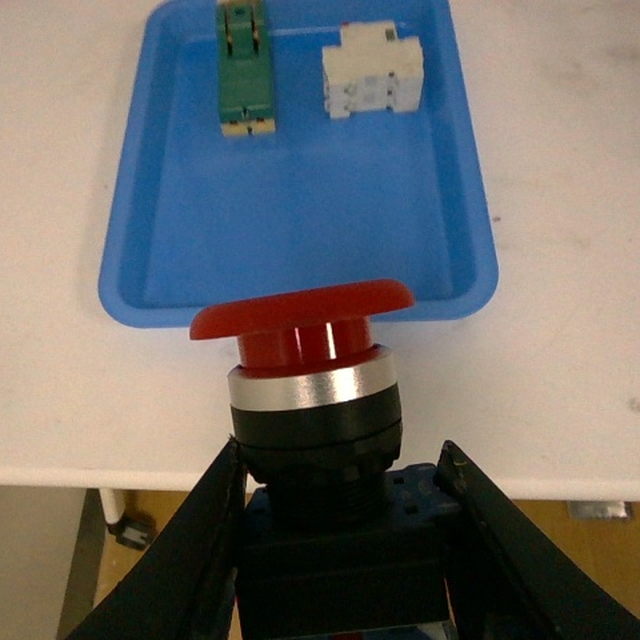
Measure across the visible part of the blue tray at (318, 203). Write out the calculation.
Physical size: about 25.9 cm
Opposite edges: (120, 163), (478, 163)
Size in the image = 478 - 120 = 358 px
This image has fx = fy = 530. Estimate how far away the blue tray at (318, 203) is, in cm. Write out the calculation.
Distance from the camera = focal length * physical size / size in the image = 530 * 25.9 / 358 = 38.3 cm
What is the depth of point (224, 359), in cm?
35.9
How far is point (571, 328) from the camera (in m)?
0.347
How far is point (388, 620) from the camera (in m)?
0.077
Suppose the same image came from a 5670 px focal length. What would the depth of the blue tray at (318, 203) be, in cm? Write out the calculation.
Distance from the camera = focal length * physical size / size in the image = 5670 * 25.9 / 358 = 410.2 cm
